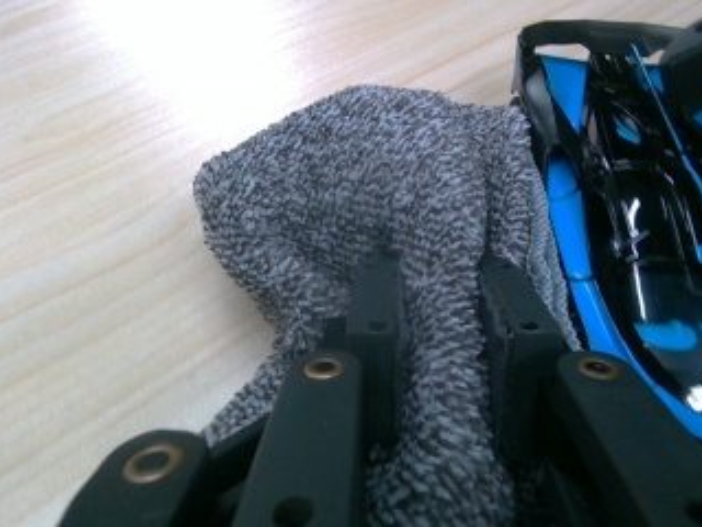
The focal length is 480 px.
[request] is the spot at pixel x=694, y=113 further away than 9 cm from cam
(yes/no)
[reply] yes
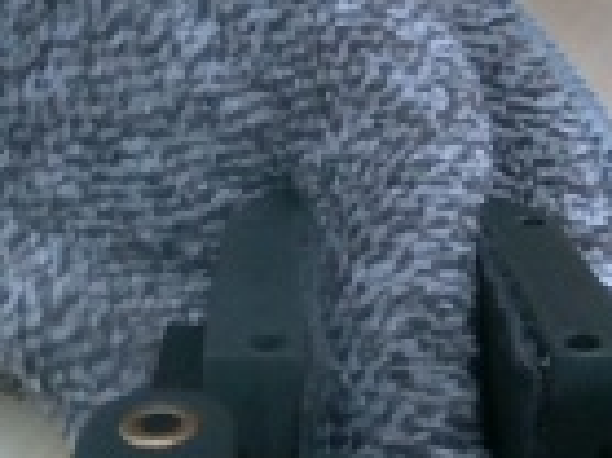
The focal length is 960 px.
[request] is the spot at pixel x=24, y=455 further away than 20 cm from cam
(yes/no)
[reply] no
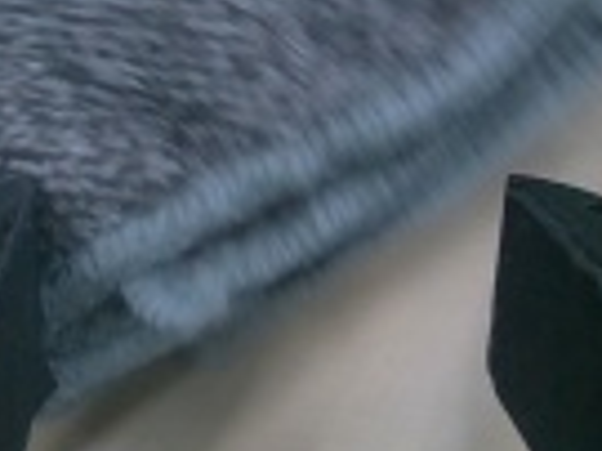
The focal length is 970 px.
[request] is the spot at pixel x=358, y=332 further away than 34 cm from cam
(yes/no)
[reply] no
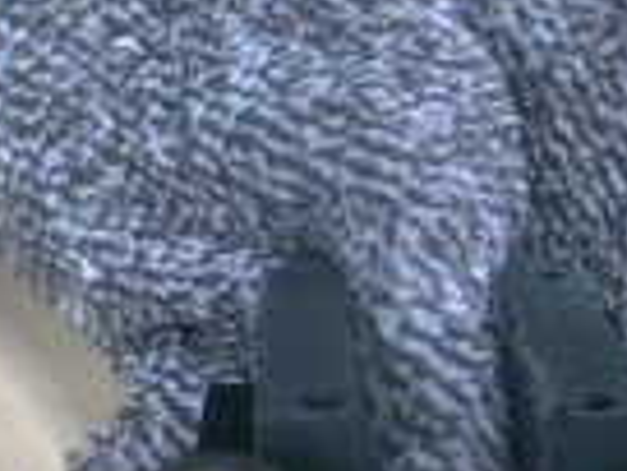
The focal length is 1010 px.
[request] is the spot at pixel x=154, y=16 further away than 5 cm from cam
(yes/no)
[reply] yes
